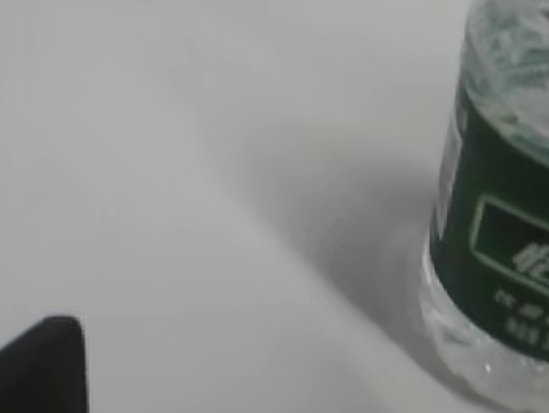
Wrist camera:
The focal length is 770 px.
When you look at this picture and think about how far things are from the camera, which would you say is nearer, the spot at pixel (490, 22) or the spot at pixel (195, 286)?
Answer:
Should be the spot at pixel (490, 22).
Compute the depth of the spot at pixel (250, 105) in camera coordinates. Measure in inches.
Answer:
The depth is 10.6 inches.
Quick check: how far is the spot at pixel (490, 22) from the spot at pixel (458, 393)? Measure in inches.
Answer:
3.6 inches or so.
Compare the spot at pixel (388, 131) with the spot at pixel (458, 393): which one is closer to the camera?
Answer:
Should be the spot at pixel (458, 393).
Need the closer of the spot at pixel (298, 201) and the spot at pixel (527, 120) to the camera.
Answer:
The spot at pixel (527, 120), it seems.
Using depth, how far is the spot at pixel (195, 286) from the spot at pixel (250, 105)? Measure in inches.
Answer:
Approximately 3.2 inches.
